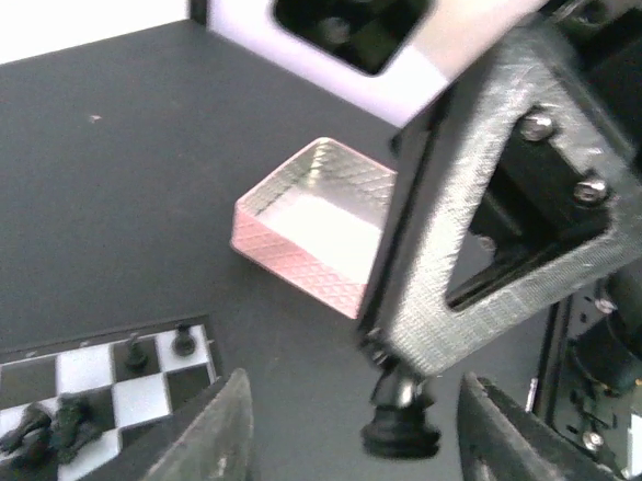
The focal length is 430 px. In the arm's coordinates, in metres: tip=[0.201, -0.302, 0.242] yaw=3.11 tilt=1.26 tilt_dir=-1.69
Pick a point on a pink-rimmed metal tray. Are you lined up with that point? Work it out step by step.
Pink-rimmed metal tray: pixel (310, 221)
Where the gripper would land, going straight down: (354, 400)
Offset right in the image ≈ 0.007 m (measured in the arm's xy plane; from this camera angle, the point appears left of the landing spot)
Offset up in the image ≈ 0.318 m
Image right, in the arm's axes = (cos(yaw), sin(yaw)) = (cos(3.11), sin(3.11)) = (-1.000, 0.032)
Image up, in the arm's axes = (-sin(yaw), cos(yaw)) = (-0.032, -1.000)
Move = offset right × image right + offset up × image up = 0.007 × (-1.000, 0.032) + 0.318 × (-0.032, -1.000) = (-0.017, -0.318) m
Target = tip + move = (0.201, -0.302) + (-0.017, -0.318) = (0.184, -0.620) m
Length of the move = √((-0.017)² + (-0.318)²) = 0.318 m
Lined up (within 0.02 m)? 0.318 ≥ 0.02, so no
